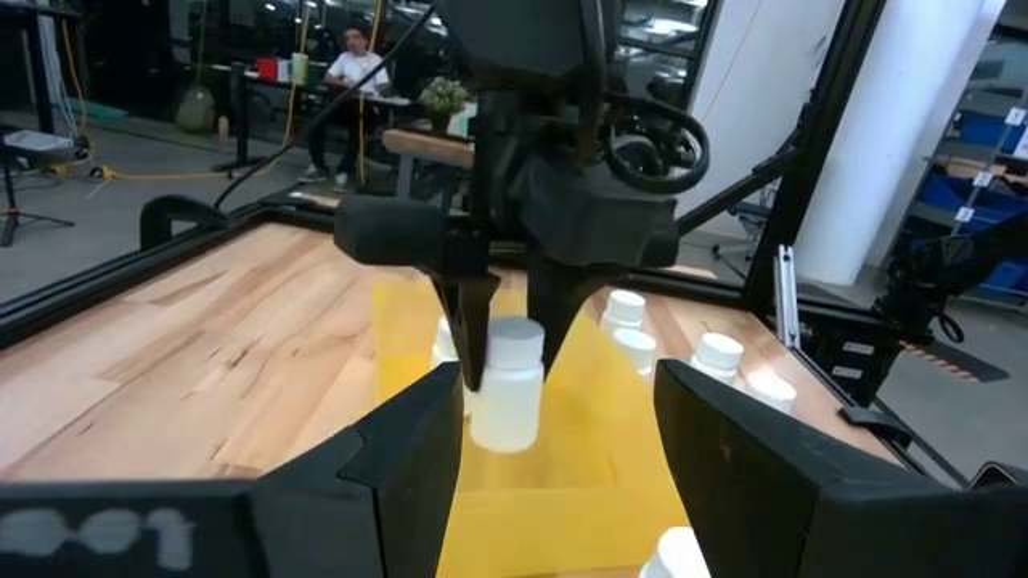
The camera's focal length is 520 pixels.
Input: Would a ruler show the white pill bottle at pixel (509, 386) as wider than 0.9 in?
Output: Yes.
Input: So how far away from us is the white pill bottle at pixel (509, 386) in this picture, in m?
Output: 0.279 m.
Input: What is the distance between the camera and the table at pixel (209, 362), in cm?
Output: 40.0 cm.
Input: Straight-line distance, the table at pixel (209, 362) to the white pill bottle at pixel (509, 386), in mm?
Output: 264 mm.
